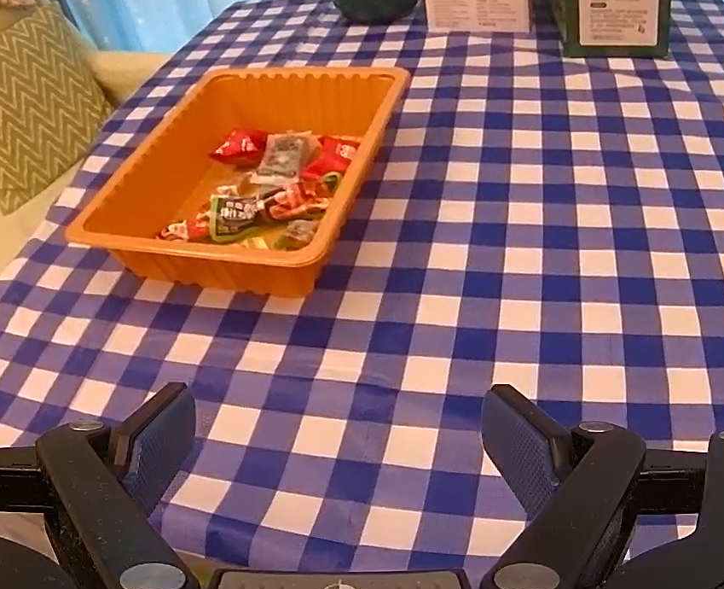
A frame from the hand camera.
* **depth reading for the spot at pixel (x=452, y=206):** 0.514 m
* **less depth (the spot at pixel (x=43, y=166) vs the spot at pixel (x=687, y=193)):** the spot at pixel (x=687, y=193)
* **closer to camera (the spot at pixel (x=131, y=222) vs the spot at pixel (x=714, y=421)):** the spot at pixel (x=714, y=421)
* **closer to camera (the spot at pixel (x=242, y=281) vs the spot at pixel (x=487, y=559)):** the spot at pixel (x=487, y=559)
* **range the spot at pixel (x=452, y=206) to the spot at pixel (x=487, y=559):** 0.296 m
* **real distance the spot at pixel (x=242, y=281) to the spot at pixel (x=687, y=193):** 0.368 m
